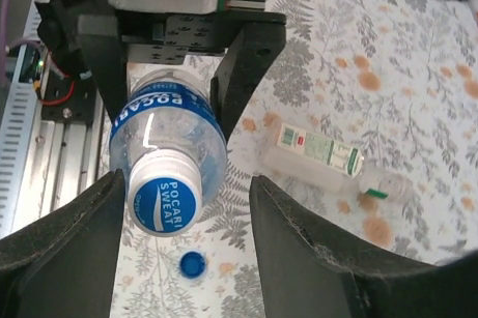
Relative to the blue-and-white cap at (165, 201), the slimmer bottle in camera depth is farther.
To be horizontally centred in the photo, the blue-and-white cap at (165, 201) would need to move right.
toward the blue-and-white cap at (165, 201), the camera-relative depth direction for the loose blue cap at (192, 265): closer
The slimmer bottle, compared to the loose blue cap at (192, 265), appears on the right side in the image.
The vertical direction in the picture that takes the loose blue cap at (192, 265) to the slimmer bottle is up.
